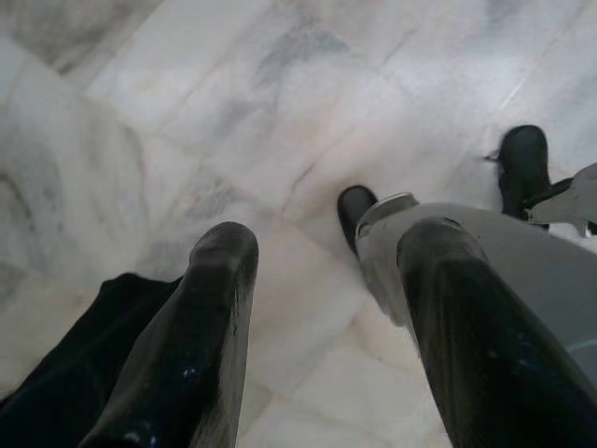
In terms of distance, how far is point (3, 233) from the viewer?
0.660 m

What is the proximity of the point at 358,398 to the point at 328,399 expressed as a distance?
0.179ft

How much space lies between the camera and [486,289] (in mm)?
67

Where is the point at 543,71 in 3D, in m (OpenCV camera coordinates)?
(0.372, -0.231, 0.563)

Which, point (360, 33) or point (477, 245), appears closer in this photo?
point (477, 245)

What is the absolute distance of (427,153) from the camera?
1.946 ft

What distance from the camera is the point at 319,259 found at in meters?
0.632

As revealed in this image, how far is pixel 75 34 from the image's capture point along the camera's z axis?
22.99 inches

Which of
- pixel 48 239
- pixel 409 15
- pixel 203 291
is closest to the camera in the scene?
pixel 203 291

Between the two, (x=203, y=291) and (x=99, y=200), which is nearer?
(x=203, y=291)

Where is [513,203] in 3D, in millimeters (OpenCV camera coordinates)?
(320, -29, 554)

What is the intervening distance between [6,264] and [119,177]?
0.281 metres

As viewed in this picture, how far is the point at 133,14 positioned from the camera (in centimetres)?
57.4

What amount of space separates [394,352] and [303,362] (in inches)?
6.35

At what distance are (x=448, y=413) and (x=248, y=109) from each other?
1.884ft

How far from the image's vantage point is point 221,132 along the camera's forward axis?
1.978 ft

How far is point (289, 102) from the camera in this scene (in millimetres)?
589

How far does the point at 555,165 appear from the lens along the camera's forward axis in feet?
1.918

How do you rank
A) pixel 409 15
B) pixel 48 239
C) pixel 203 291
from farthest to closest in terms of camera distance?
pixel 48 239 → pixel 409 15 → pixel 203 291

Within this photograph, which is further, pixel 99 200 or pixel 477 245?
pixel 99 200

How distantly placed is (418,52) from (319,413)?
64.4cm

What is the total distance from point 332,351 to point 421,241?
0.611 metres

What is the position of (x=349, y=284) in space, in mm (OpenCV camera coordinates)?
(85, 104, 636)
